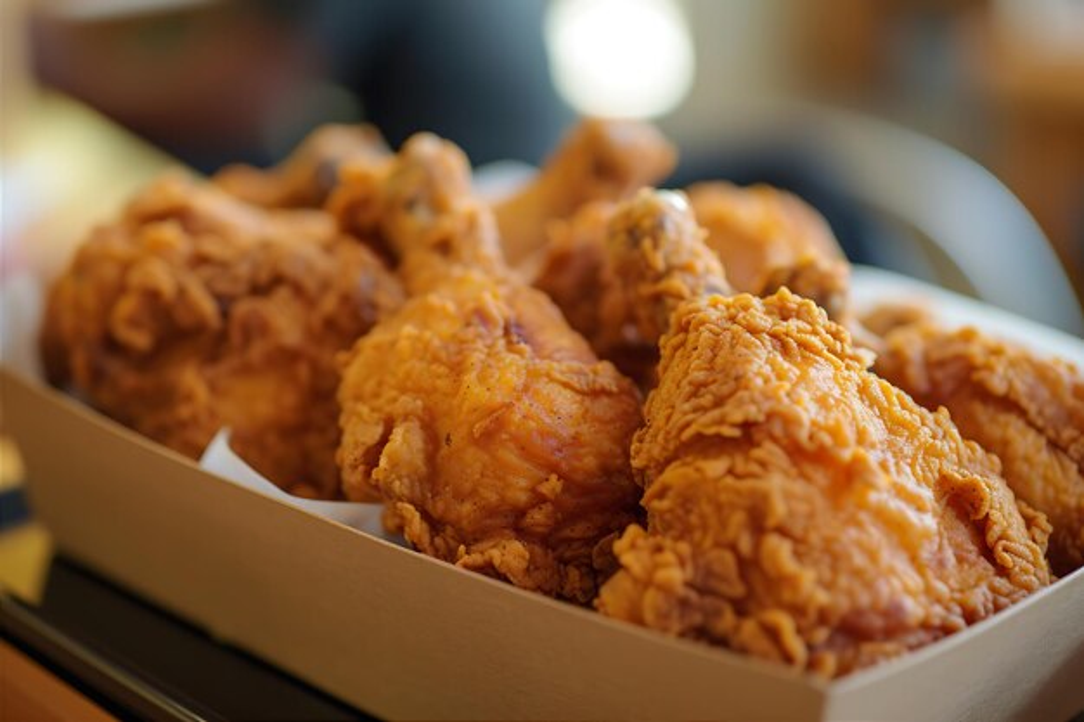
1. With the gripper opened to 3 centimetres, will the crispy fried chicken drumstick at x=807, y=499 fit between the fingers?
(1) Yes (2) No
2
